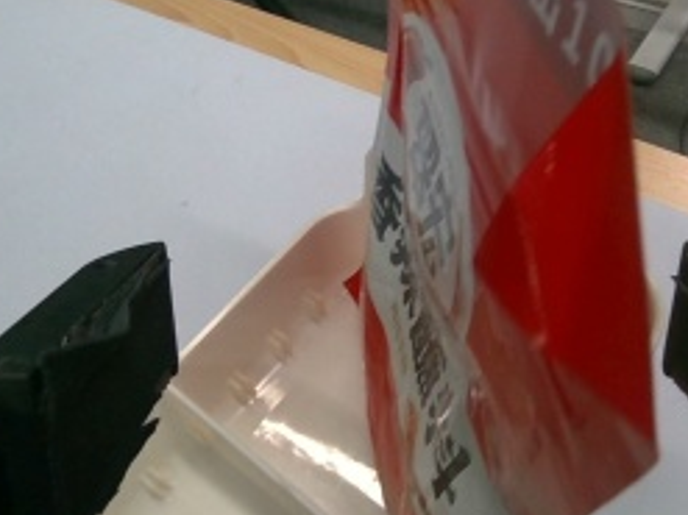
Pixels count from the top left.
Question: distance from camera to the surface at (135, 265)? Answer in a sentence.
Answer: I'd say 85 millimeters.

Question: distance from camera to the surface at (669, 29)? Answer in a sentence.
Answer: I'd say 1280 millimeters.

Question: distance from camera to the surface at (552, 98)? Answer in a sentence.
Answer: I'd say 64 millimeters.

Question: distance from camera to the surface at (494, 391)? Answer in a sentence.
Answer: I'd say 108 millimeters.

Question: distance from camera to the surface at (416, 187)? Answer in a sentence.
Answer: I'd say 141 millimeters.

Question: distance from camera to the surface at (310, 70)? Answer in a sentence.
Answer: I'd say 440 millimeters.

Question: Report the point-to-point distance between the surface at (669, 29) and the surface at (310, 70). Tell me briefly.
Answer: 1179 millimeters

